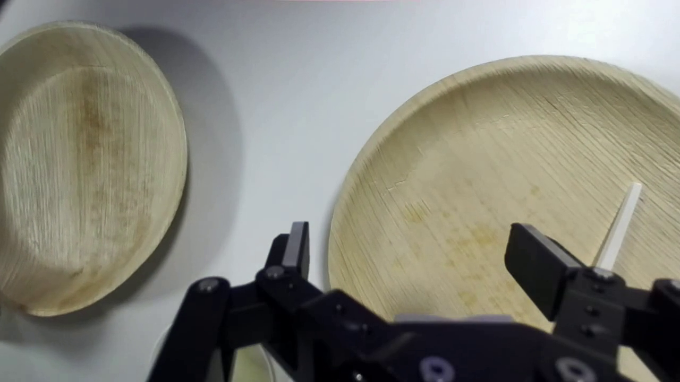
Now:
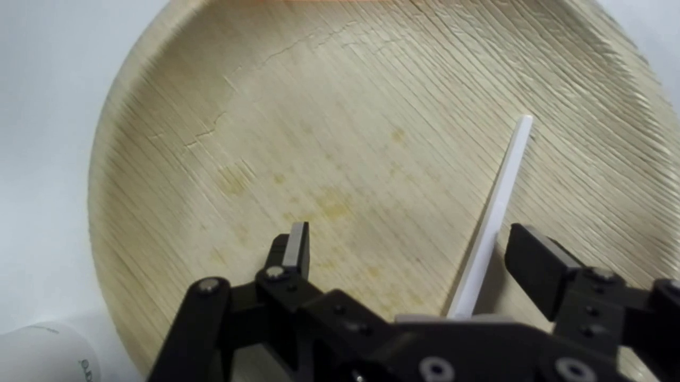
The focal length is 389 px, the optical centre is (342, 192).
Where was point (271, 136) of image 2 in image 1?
[443, 186]
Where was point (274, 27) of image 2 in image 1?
[453, 117]
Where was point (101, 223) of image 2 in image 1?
[335, 233]
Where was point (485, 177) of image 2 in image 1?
[602, 225]
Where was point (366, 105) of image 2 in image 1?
[512, 169]
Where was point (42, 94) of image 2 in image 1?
[294, 151]
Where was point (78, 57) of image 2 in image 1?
[319, 129]
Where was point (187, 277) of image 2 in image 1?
[375, 276]
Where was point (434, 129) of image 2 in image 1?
[562, 189]
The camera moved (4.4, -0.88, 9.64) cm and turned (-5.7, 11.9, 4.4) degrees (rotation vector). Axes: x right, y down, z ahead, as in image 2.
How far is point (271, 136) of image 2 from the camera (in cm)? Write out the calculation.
Same point in image 1: (443, 186)
Lens distortion: small
Without the rotation = (443, 186) rotated by (5.7, -11.9, -4.4) degrees = (358, 143)
Disparity in x = 358 - 271 = 87 px
Pixels from centre = 358 - 342 = 16 px
Depth = (focal length * move right - pixels from centre * move ahead) / disparity = (389 * 4.4 - 16 * 9.64) / 87 = (1711.6 - 154.24) / 87 = 1557.36 / 87 = 17.9 cm
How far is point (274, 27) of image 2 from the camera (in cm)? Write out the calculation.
Same point in image 1: (453, 117)
Lens distortion: small
Without the rotation = (453, 117) rotated by (5.7, -11.9, -4.4) degrees = (364, 74)
Disparity in x = 364 - 274 = 90 px
Pixels from centre = 364 - 342 = 22 px
Depth = (focal length * move right - pixels from centre * move ahead) / disparity = (389 * 4.4 - 22 * 9.64) / 90 = (1711.6 - 212.08) / 90 = 1499.52 / 90 = 16.7 cm
